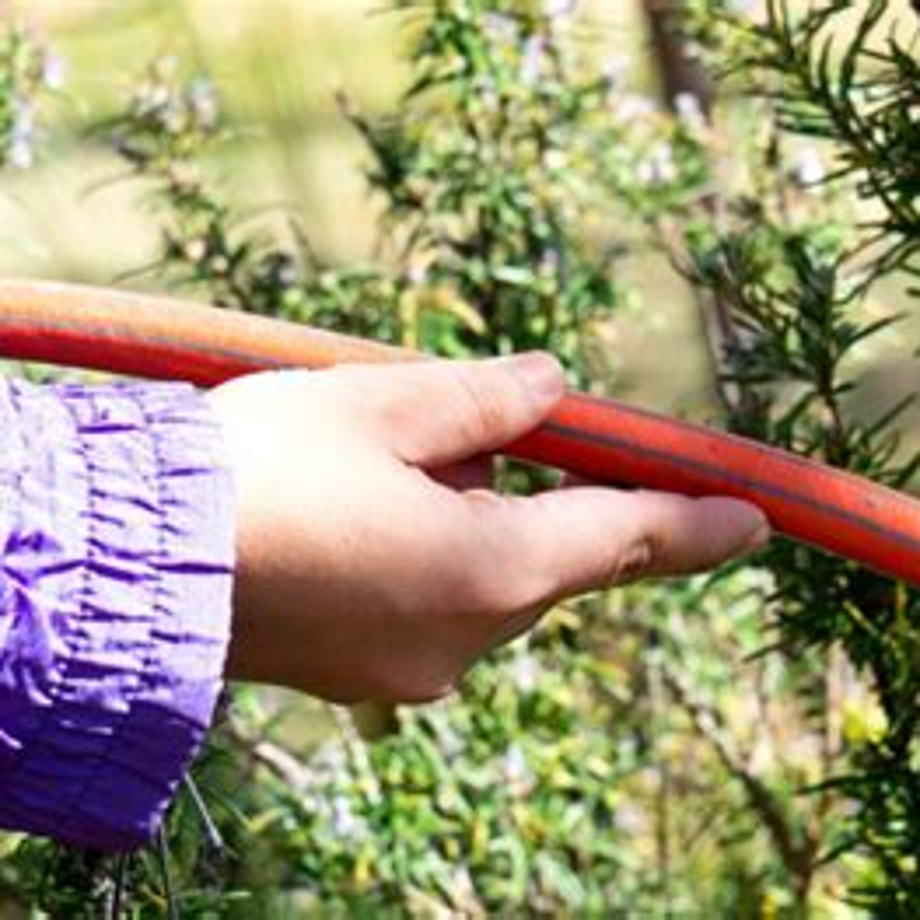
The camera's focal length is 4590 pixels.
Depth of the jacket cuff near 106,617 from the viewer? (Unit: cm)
103.4
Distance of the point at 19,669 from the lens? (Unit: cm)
102.8
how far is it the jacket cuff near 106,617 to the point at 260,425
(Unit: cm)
8.5
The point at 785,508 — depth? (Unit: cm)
117.0
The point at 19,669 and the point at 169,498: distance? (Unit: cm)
5.6
